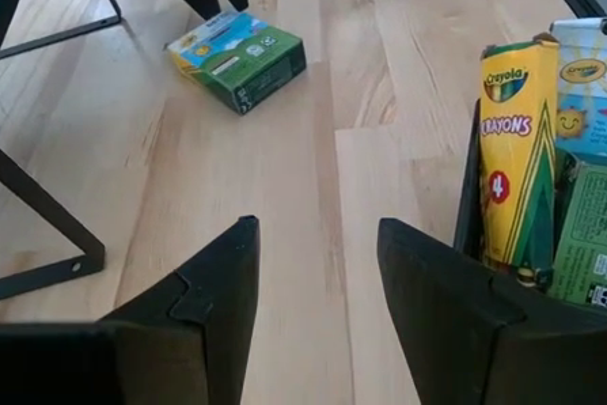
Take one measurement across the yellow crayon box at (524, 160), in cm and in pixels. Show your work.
Physical size ≈ 3.0 cm
Opposite edges: (483, 159), (555, 161)
Size in pixels = √((555 - 483)² + (161 - 159)²) = 72 px
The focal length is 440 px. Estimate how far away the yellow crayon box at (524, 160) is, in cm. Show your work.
Distance from the camera = focal length × physical size / size in pixels = 440 × 3.0 / 72 = 18.3 cm
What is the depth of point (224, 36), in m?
0.368
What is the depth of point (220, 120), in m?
0.345
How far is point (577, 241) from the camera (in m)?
0.169
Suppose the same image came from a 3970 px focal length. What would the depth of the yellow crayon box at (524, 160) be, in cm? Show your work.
Distance from the camera = focal length × physical size / size in pixels = 3970 × 3.0 / 72 = 165.4 cm
